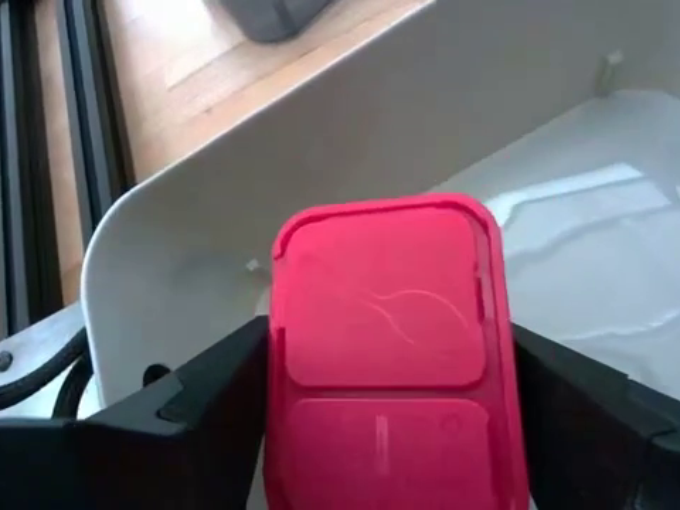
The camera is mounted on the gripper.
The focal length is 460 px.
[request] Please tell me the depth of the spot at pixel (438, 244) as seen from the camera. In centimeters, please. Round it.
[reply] 9
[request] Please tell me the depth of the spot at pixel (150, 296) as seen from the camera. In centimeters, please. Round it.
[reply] 14
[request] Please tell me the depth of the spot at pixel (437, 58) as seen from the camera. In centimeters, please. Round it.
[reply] 13
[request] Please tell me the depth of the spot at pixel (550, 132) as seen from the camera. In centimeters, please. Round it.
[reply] 18
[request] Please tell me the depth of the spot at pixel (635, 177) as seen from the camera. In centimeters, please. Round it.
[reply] 16
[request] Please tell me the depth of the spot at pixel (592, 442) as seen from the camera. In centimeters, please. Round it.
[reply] 7
